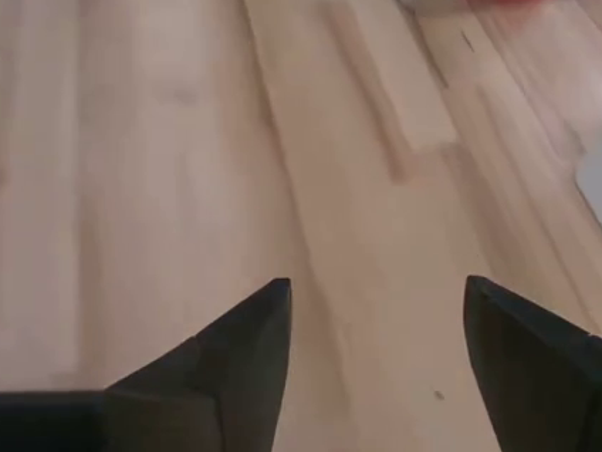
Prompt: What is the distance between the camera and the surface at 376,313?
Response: 0.277 m

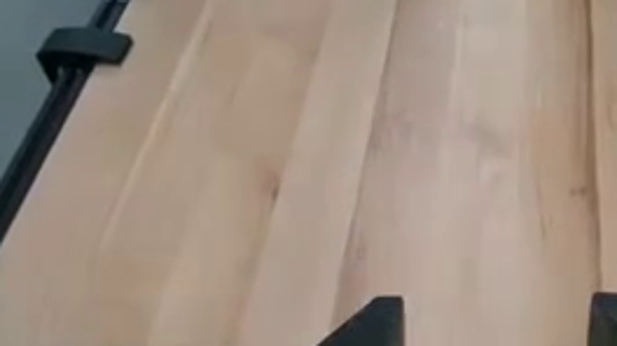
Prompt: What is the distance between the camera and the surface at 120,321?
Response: 0.413 m

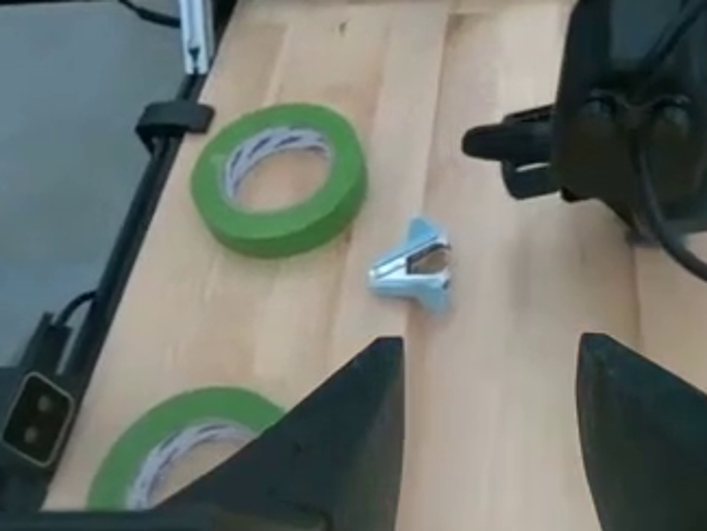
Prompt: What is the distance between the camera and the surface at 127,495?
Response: 0.392 m

